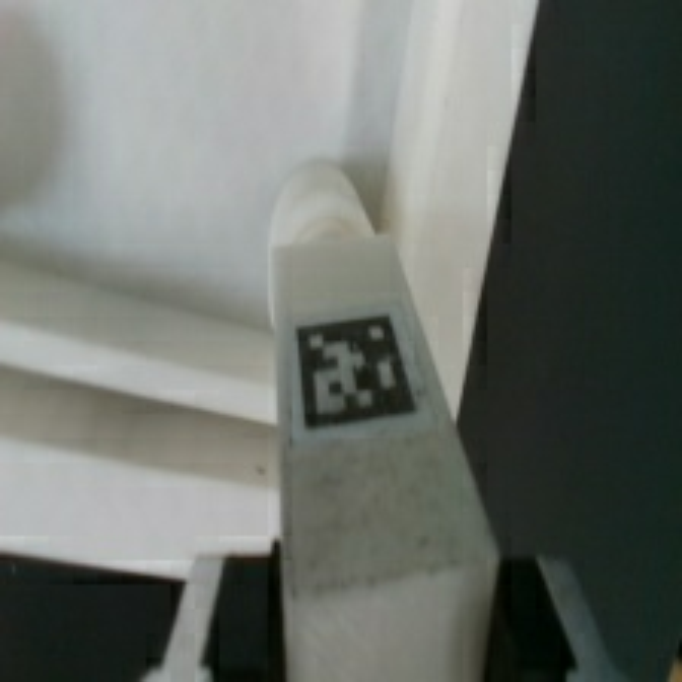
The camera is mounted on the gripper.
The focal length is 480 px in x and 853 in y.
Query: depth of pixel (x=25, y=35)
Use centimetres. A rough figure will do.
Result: About 13 centimetres from the camera.
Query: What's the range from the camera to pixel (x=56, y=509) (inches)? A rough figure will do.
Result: Pixel (x=56, y=509) sits about 5 inches away.
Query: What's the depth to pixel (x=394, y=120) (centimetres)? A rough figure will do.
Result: Somewhere near 16 centimetres.
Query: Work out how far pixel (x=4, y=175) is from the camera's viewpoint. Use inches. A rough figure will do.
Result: 5 inches.
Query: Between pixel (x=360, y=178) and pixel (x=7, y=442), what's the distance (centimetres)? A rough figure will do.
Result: They're about 11 centimetres apart.
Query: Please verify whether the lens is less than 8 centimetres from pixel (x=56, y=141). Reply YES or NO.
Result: NO
